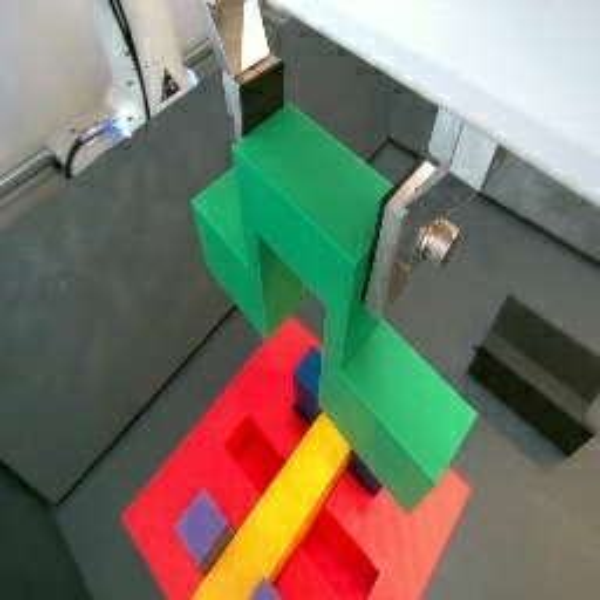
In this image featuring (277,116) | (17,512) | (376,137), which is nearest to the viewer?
(277,116)

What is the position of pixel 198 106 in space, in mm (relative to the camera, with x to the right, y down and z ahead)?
(-122, -190, 471)

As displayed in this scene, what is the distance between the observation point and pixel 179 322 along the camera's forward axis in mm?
464

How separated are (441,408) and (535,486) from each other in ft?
1.003

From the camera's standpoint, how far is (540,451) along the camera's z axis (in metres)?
0.399

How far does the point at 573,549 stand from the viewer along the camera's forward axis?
35.5 centimetres

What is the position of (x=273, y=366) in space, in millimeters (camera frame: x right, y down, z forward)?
(-22, 53, 403)

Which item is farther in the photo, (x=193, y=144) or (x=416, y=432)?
(x=193, y=144)

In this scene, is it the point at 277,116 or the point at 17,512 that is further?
the point at 17,512

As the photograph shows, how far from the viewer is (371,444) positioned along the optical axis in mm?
186

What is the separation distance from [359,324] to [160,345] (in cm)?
34.9

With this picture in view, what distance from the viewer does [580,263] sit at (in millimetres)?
513

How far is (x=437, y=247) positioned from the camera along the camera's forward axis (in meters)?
0.110

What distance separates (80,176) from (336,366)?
1.205 ft

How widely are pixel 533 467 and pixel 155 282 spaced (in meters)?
0.457

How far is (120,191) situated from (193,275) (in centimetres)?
11.2

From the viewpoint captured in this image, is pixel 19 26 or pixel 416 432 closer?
pixel 416 432

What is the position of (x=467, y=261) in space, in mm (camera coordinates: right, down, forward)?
(252, -45, 527)

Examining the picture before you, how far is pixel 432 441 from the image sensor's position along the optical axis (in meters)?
0.161

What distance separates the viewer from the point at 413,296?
50.4cm

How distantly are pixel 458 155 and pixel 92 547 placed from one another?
17.26 inches

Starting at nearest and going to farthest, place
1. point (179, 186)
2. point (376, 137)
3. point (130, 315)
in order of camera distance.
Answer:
1. point (130, 315)
2. point (179, 186)
3. point (376, 137)

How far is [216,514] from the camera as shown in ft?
0.934
